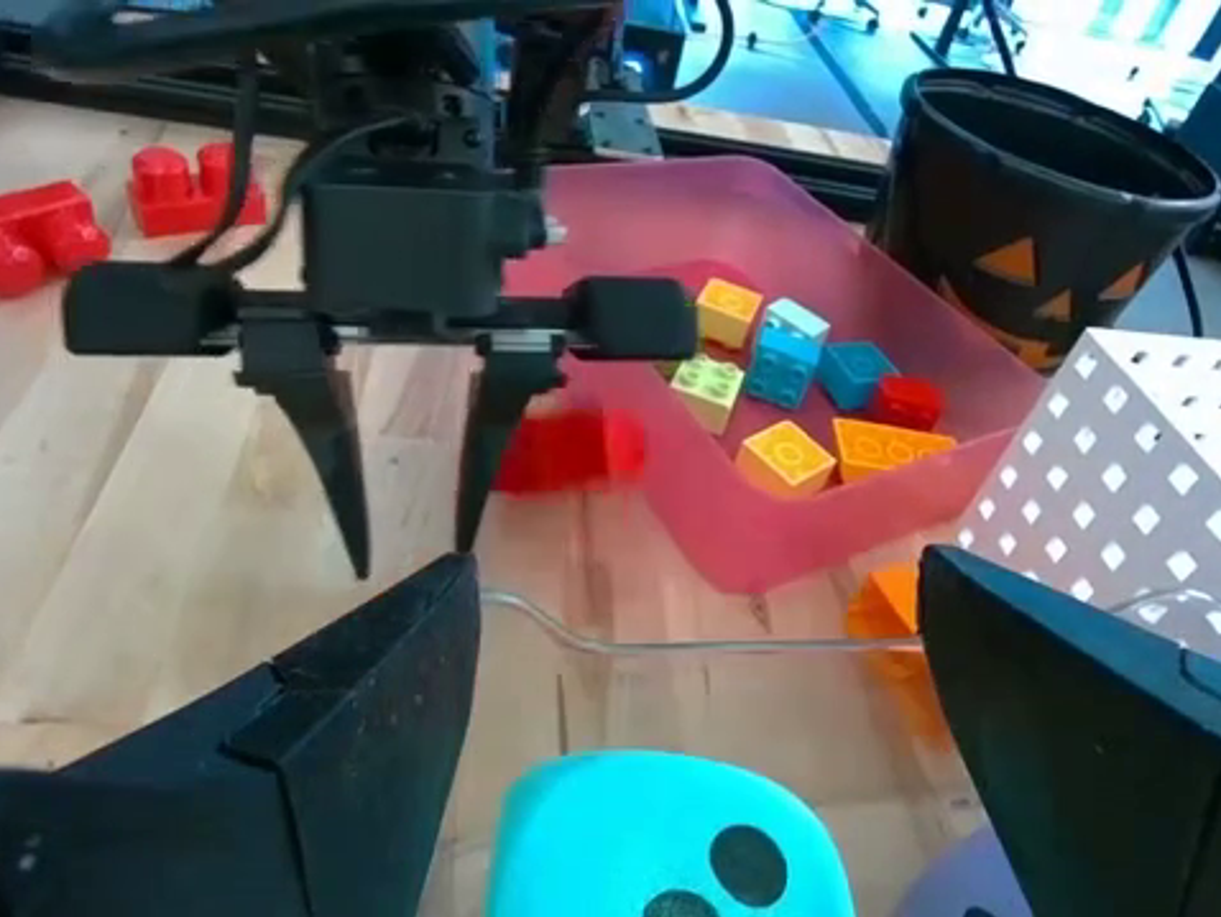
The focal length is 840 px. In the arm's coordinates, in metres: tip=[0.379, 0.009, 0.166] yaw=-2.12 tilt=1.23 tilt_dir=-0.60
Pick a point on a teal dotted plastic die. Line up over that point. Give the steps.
Teal dotted plastic die: pixel (644, 839)
Going straight down, the gripper lands at: (621, 897)
Error right in the picture ≈ 0.004 m
Error up in the picture ≈ 0.013 m
Picture right, in the arm's axes = (cos(yaw), sin(yaw)) = (cos(-2.12), sin(-2.12)) = (-0.522, -0.853)
Picture up, in the arm's axes = (-sin(yaw), cos(yaw)) = (0.853, -0.522)
Move = error right × picture right + error up × picture up = 0.004 × (-0.522, -0.853) + 0.013 × (0.853, -0.522) = (0.009, -0.010) m
Goal = tip + move = (0.379, 0.009) + (0.009, -0.010) = (0.388, -0.001) m
Distance to move = √(0.009² + (-0.010)²) = 0.013 m
Lined up already (within 0.02 m)? 0.013 < 0.02, so yes
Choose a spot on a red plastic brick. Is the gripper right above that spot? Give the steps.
Red plastic brick: pixel (568, 448)
Going straight down, the gripper lands at: (621, 897)
Error right in the picture ≈ -0.020 m
Error up in the picture ≈ 0.205 m
Picture right, in the arm's axes = (cos(yaw), sin(yaw)) = (cos(-2.12), sin(-2.12)) = (-0.522, -0.853)
Picture up, in the arm's axes = (-sin(yaw), cos(yaw)) = (0.853, -0.522)
Move = error right × picture right + error up × picture up = -0.020 × (-0.522, -0.853) + 0.205 × (0.853, -0.522) = (0.185, -0.090) m
Goal = tip + move = (0.379, 0.009) + (0.185, -0.090) = (0.564, -0.081) m
Distance to move = √(0.185² + (-0.090)²) = 0.206 m
Lined up (within 0.02 m)? 0.206 ≥ 0.02, so no
